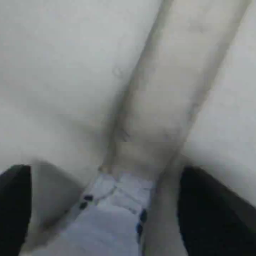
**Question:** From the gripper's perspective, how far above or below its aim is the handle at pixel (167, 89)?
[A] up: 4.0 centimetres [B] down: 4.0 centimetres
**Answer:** A

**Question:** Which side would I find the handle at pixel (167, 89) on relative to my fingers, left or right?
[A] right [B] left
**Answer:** A

